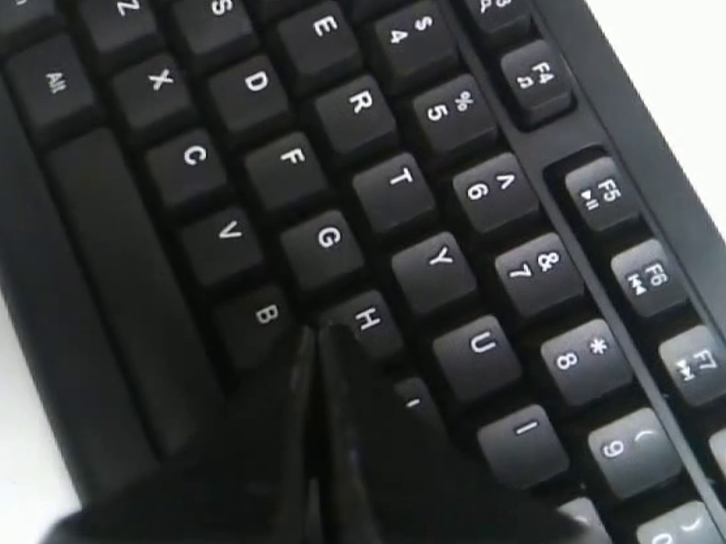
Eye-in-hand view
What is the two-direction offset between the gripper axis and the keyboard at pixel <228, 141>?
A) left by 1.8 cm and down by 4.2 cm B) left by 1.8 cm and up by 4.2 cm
B

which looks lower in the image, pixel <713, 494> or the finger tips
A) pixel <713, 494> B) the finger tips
A

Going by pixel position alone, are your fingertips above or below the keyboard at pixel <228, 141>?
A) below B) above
A

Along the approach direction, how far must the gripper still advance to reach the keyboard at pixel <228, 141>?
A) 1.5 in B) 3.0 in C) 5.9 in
A

